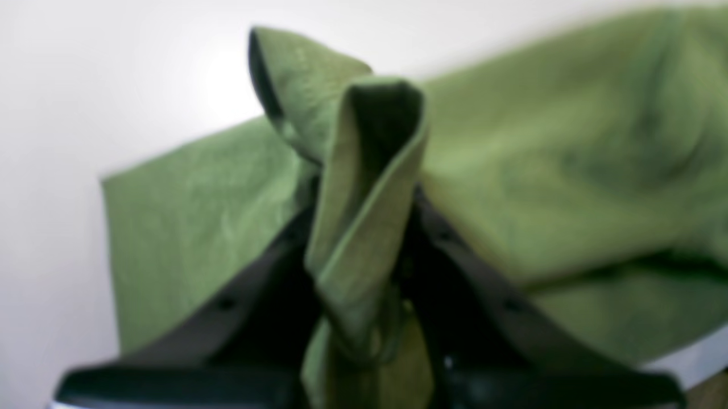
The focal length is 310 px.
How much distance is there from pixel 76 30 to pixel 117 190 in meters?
0.10

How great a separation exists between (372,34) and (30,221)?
0.23 meters

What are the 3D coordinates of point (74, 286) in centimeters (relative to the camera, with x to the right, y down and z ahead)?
(-17.4, 4.6, 17.8)

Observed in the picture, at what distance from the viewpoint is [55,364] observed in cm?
17.7

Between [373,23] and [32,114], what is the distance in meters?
0.21

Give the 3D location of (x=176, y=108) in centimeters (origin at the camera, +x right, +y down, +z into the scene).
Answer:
(-11.2, -5.7, 17.7)

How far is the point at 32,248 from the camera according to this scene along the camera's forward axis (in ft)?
0.59

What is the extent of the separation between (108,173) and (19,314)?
101mm

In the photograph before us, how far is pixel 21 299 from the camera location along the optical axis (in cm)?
18.0

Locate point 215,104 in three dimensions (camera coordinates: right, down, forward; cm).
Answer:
(-8.7, -5.8, 17.4)

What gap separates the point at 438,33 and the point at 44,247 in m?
0.26

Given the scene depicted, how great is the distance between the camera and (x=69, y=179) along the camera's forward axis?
182 mm

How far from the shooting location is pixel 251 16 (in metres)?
0.17

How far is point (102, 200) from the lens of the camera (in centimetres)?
17.9

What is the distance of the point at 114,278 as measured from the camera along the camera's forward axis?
17.5 cm

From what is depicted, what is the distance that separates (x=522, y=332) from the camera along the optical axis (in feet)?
0.18

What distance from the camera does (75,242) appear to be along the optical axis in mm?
180
